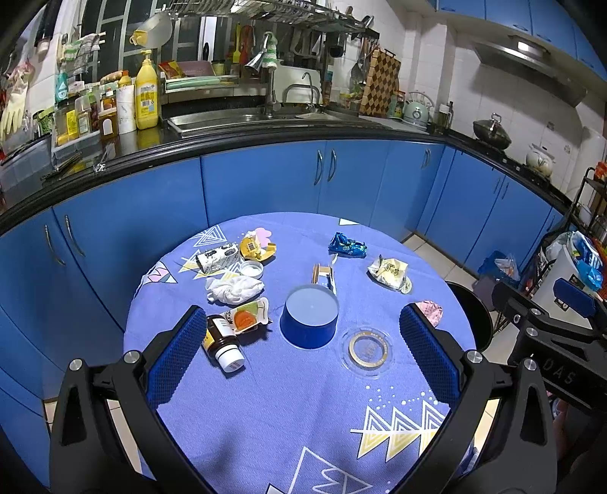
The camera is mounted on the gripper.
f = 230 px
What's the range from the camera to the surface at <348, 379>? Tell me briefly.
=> Approximately 26.6 cm.
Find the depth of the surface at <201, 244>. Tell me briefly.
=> Approximately 44.7 cm.
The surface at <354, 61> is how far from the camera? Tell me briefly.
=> Depth: 111.0 cm.
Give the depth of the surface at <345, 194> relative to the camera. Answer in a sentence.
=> Its depth is about 86.1 cm.
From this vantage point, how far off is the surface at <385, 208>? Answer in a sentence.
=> It's roughly 112.8 cm from the lens.
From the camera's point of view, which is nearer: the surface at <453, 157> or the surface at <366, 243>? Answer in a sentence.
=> That's the surface at <366, 243>.
